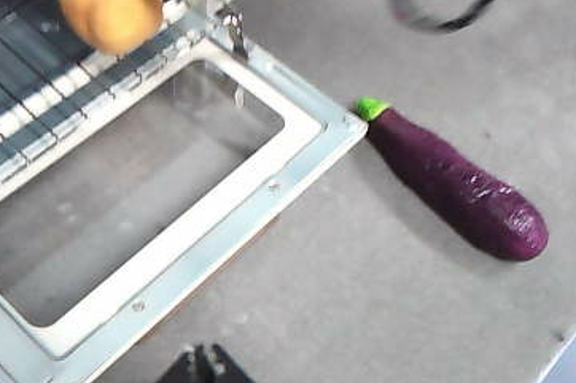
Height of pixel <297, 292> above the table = 0.000 meters.
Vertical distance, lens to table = 0.435 meters.
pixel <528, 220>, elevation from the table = 0.033 meters.
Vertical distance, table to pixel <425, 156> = 0.029 meters.
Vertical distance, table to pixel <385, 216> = 0.000 meters.
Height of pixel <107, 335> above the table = 0.044 meters.
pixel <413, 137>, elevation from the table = 0.029 meters.
